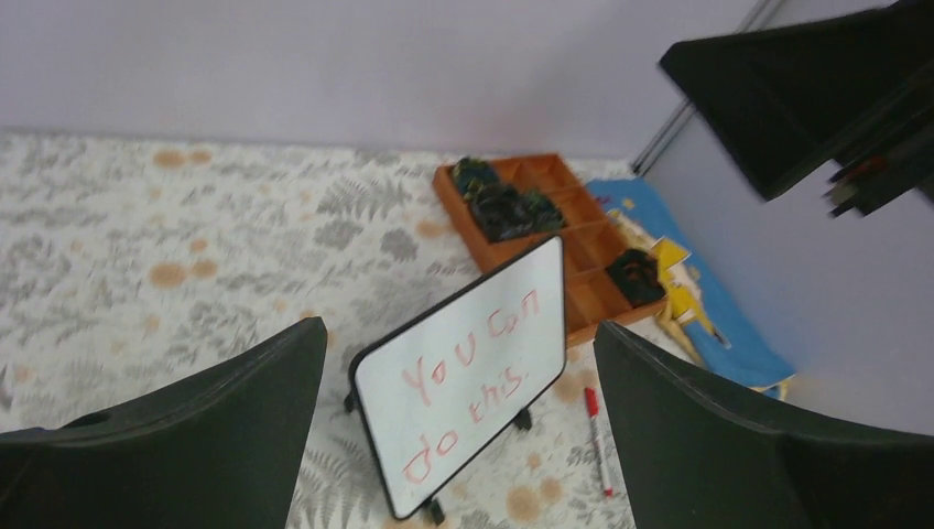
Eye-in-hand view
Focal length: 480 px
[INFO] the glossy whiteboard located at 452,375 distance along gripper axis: 13.9 cm
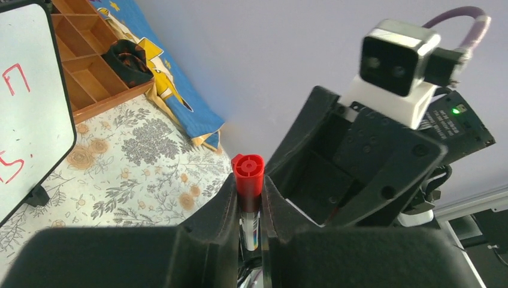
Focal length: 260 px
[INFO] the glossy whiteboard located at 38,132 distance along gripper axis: 12.7 cm
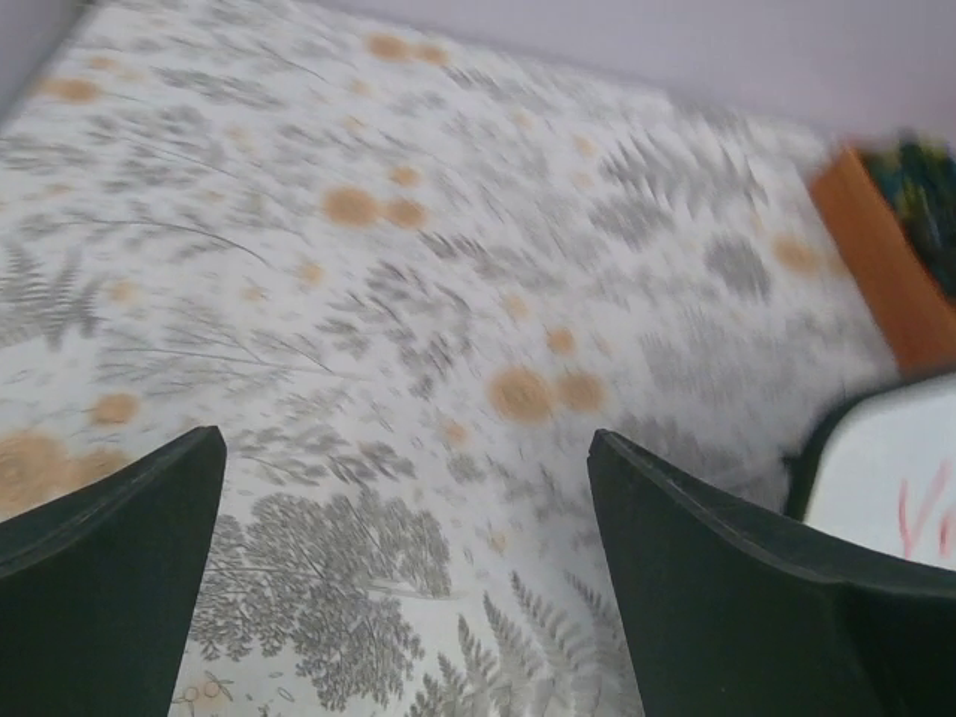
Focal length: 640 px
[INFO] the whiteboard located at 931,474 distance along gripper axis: 2.5 cm
